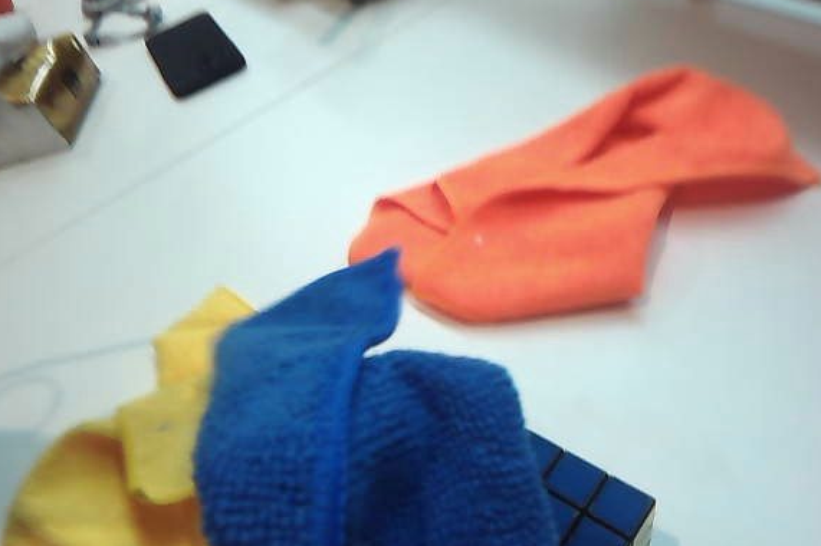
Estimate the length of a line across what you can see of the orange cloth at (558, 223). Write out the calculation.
Physical span ≈ 24.0 cm
Edge pixels: (411, 291), (781, 121)
Span in the image = √((781 − 411)² + (291 − 121)²) = 407 px
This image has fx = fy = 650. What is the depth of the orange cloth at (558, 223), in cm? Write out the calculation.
Distance = focal length × physical span / span in the image = 650 × 24.0 / 407 = 38.3 cm
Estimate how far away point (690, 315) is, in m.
0.353
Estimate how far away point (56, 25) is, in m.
0.863
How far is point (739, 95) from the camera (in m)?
0.414
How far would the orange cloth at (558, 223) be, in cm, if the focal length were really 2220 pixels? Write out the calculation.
Distance = focal length × physical span / span in the image = 2220 × 24.0 / 407 = 130.9 cm
